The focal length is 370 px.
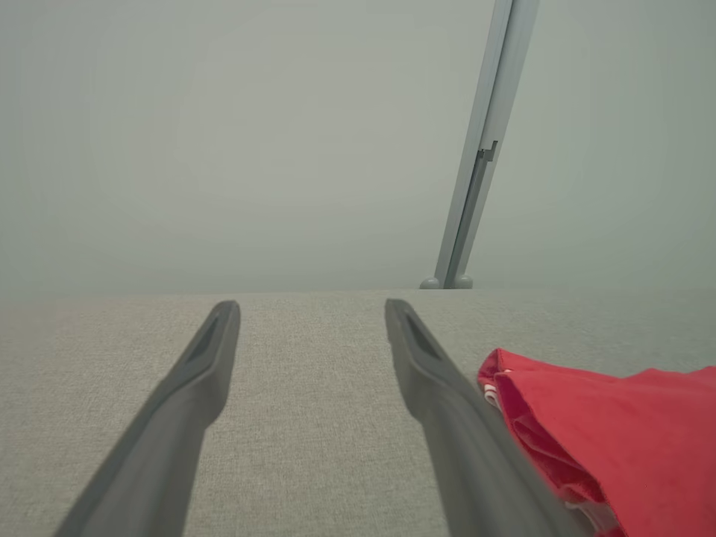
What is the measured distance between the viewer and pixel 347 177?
626mm

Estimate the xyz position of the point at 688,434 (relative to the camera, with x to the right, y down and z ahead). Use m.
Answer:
(0.181, 0.091, 0.205)

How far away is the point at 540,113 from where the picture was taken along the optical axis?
26.31 inches

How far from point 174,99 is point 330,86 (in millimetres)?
234

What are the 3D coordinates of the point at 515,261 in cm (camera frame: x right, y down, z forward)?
(32.9, -1.6, 79.5)

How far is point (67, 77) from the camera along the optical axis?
1.512 feet

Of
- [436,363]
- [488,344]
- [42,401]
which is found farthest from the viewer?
[488,344]

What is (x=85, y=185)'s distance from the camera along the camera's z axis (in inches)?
20.52

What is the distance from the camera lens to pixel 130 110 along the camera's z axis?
50.0 cm

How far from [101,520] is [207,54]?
0.595 m

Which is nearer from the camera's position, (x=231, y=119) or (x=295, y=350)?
(x=295, y=350)

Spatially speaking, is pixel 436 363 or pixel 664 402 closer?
pixel 436 363

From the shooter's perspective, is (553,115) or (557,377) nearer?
(557,377)

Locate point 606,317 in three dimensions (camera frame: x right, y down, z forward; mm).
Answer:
(267, 52, 410)

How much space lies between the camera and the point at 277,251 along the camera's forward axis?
0.646 m

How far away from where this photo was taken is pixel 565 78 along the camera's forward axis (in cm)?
65.0

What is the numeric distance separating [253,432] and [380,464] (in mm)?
78

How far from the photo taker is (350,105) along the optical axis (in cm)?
58.0

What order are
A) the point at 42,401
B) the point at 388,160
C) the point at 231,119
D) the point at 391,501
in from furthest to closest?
the point at 388,160 → the point at 231,119 → the point at 42,401 → the point at 391,501

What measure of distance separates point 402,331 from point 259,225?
1.847 feet

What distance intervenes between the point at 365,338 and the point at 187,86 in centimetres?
45.5

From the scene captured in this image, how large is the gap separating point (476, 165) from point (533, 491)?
700 millimetres

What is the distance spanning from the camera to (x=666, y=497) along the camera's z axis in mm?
173
